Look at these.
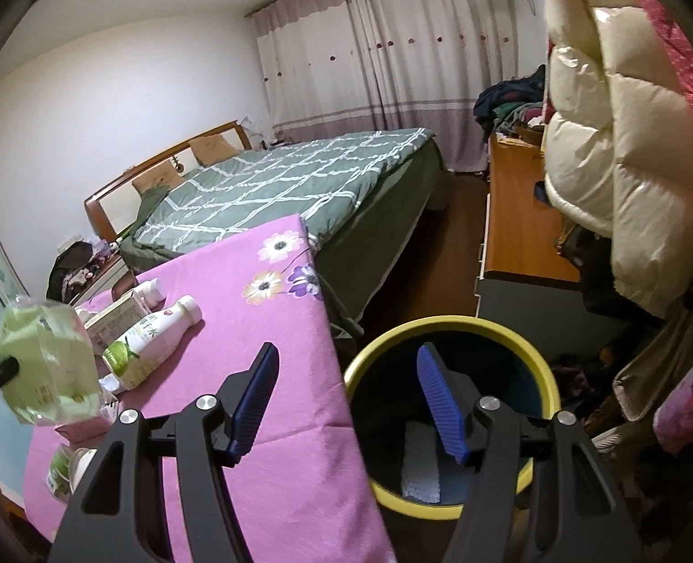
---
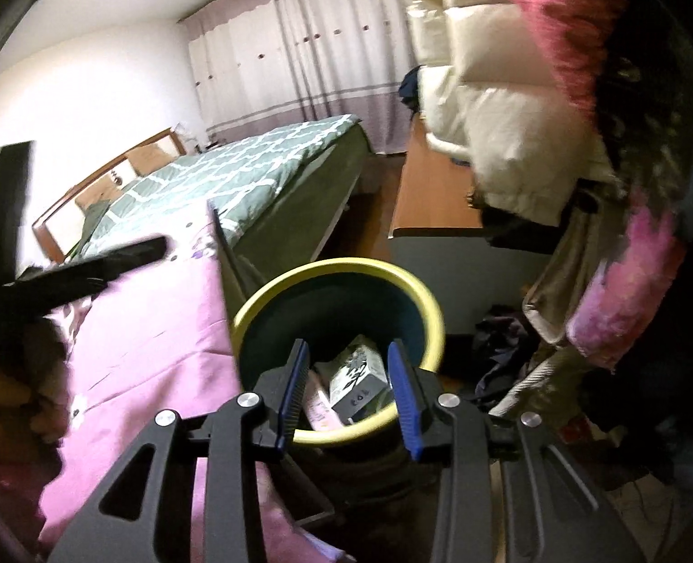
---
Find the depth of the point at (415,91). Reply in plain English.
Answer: Looking through the camera, the point at (415,91) is about 172 cm away.
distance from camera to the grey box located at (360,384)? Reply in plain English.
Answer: In camera coordinates, the grey box located at (360,384) has a depth of 32 cm.
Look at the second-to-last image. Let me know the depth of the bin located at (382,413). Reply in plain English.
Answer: The camera sees the bin located at (382,413) at a depth of 34 cm.
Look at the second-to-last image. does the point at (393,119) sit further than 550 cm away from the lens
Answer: nope
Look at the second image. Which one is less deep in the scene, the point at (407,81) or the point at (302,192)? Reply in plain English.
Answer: Between the point at (407,81) and the point at (302,192), the one closer to the camera is the point at (302,192).
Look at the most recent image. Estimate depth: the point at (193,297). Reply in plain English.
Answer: Relative to the camera, the point at (193,297) sits at a depth of 29 cm.
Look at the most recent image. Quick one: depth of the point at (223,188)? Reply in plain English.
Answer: Looking through the camera, the point at (223,188) is about 115 cm away.
